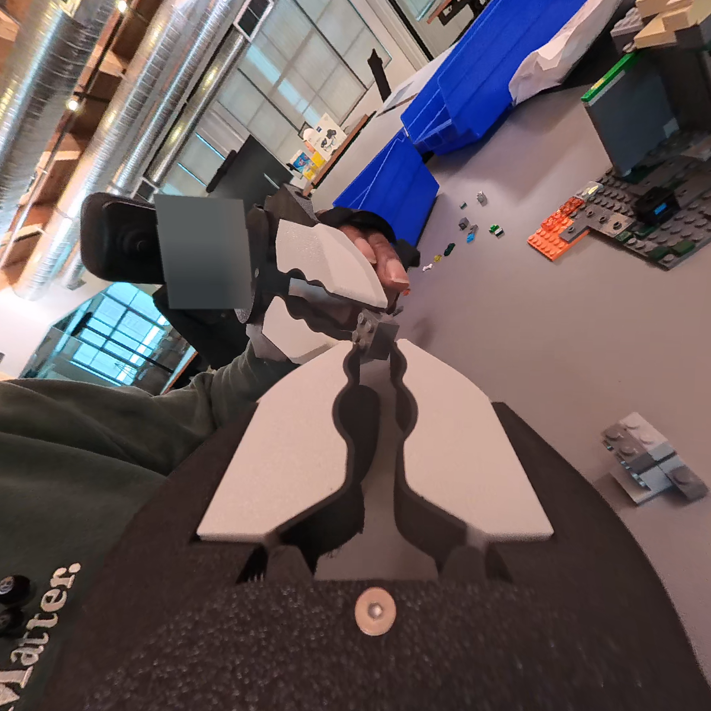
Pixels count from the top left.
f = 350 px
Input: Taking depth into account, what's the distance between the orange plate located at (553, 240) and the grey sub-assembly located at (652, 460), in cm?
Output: 21.1
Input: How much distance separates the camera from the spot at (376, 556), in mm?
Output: 239
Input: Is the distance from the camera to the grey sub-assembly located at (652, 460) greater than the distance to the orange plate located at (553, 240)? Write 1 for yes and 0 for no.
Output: 0
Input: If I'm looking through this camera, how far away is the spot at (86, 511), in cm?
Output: 25.2
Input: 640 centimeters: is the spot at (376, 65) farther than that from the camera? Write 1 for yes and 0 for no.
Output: 0
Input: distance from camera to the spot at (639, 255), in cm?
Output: 21.4
